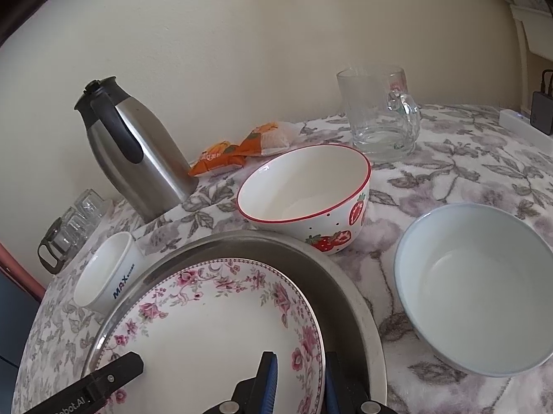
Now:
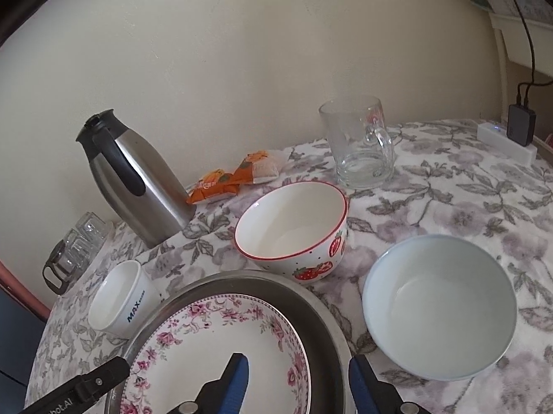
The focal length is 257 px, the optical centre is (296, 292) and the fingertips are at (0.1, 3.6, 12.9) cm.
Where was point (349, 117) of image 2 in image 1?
[370, 84]
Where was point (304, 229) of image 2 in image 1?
[319, 196]
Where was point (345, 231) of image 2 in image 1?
[367, 199]
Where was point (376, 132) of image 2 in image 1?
[401, 98]
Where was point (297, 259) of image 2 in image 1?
[312, 222]
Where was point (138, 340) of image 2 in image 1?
[118, 312]
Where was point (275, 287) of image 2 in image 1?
[284, 251]
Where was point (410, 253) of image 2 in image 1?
[447, 222]
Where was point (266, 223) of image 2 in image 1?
[276, 186]
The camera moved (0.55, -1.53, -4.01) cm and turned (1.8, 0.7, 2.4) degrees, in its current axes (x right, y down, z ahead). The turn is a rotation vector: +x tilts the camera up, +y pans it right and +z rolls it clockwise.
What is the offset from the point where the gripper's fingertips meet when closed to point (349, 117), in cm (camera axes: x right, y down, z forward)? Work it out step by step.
In image 1: (370, 84)
Lens distortion: too large to triangulate
Estimated depth ≈ 23.7 cm
Right of the camera ≈ 6.0 cm
Down from the camera ≈ -19.8 cm
Offset = (right, down, depth) - fingertips = (6.0, -19.8, 23.7) - (0.1, 3.6, 12.9) = (5.9, -23.4, 10.8) cm
Between the fingers? no
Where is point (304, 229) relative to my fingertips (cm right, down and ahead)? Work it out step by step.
In image 1: (319, 196)
Lens distortion: too large to triangulate
Estimated depth ≈ 30.0 cm
Right of the camera ≈ 1.0 cm
Down from the camera ≈ -7.5 cm
Offset = (right, down, depth) - fingertips = (1.0, -7.5, 30.0) - (0.1, 3.6, 12.9) = (0.9, -11.1, 17.1) cm
Between the fingers? no
